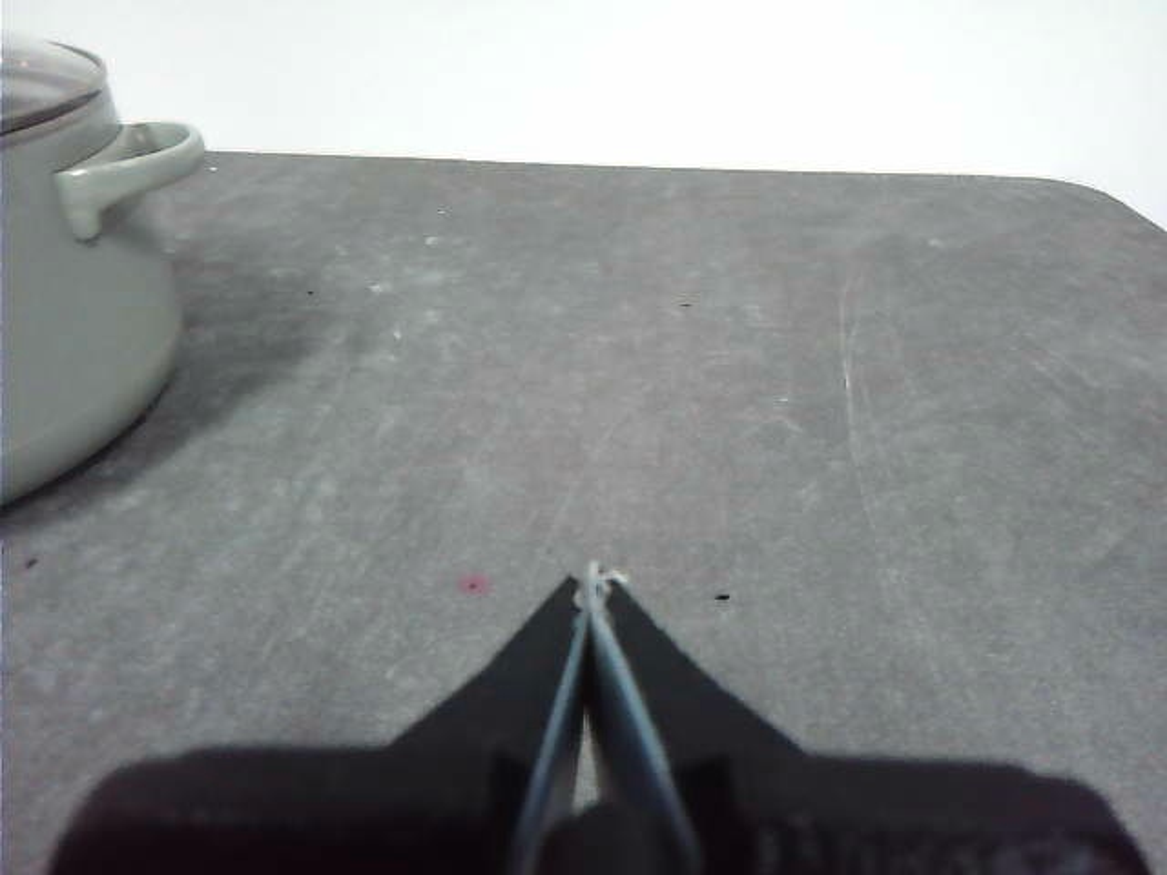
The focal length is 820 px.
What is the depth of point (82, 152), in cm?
29.1
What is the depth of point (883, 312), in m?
0.495
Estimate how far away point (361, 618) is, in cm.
28.3
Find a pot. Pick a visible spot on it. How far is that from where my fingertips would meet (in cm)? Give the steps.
Where the fingertips would meet: pixel (597, 593), depth ≈ 13.4 cm
Pot: pixel (92, 301), depth ≈ 31.1 cm
Forward = object depth - fingertip depth = 31.1 - 13.4 = 17.7 cm
Right of the fingertips ≈ -19.0 cm
Down from the fingertips ≈ -7.6 cm
Straight-line distance = sqrt(forward^2 + right^2 + down^2) = sqrt(17.7^2 + (-19.0)^2 + (-7.6)^2) = 27.1 cm
